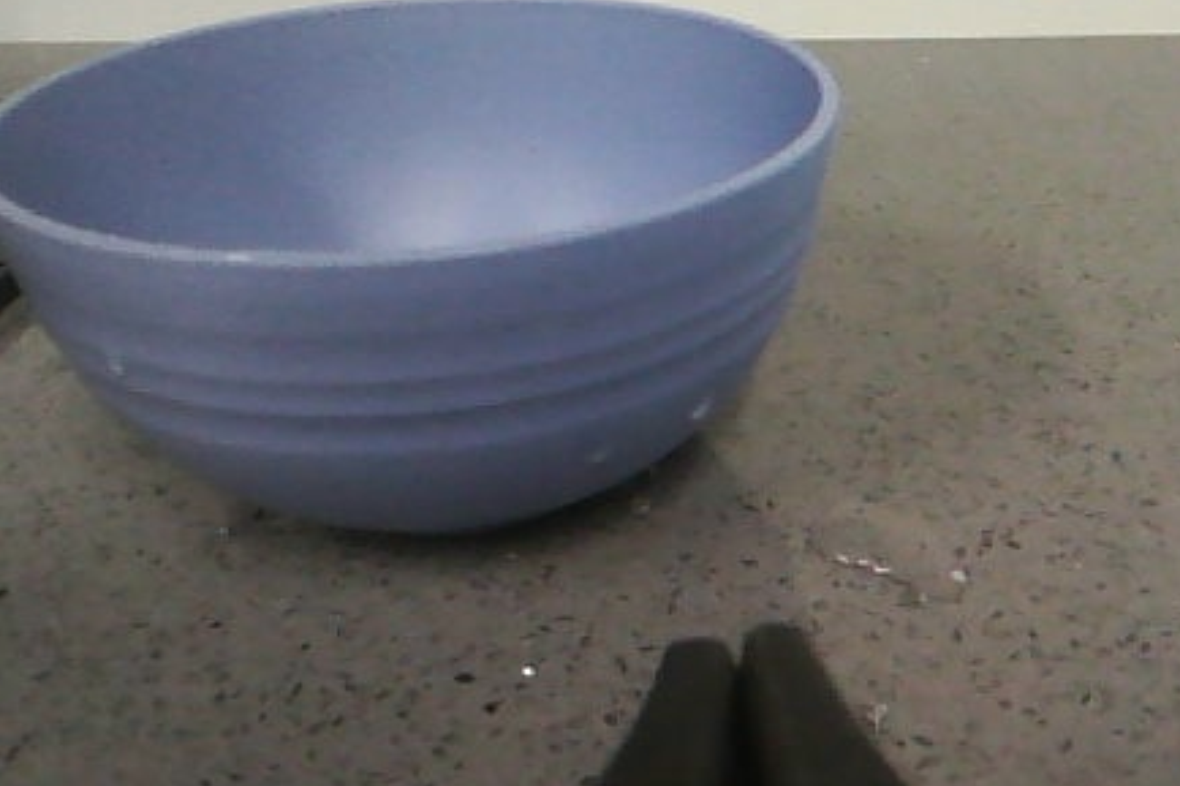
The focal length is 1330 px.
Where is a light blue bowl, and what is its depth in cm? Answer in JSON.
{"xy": [420, 262], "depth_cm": 18.6}
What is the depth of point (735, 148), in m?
0.28
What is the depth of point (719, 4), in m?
0.55
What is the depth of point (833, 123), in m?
0.23
